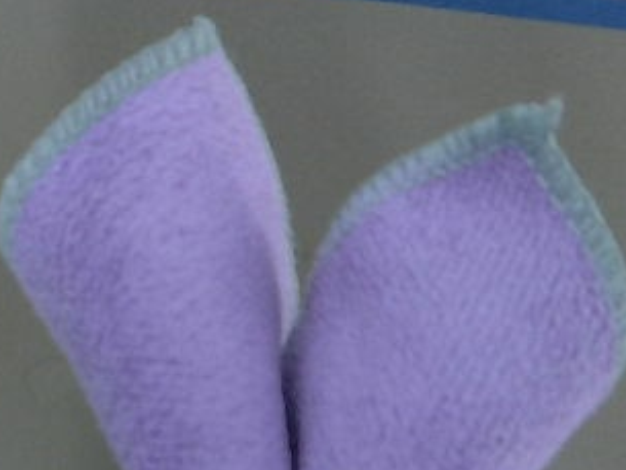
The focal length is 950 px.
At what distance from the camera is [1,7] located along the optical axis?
0.978 feet

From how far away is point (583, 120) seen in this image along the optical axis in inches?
12.10

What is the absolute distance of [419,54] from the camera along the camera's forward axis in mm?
304

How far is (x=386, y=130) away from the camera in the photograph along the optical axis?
12.05 inches

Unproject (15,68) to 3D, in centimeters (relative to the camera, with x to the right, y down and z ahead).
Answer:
(-9.8, -5.4, 30.0)

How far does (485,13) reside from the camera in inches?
11.92

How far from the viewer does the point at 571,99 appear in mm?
306

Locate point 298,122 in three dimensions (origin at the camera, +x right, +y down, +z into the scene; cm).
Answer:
(-0.5, -3.6, 30.5)

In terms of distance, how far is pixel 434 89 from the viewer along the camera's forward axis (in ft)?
1.001

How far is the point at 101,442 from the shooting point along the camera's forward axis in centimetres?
31.6

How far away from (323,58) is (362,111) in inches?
0.83

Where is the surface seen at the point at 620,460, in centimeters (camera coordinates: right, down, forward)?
(9.6, 7.0, 32.0)

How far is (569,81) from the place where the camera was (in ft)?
1.004
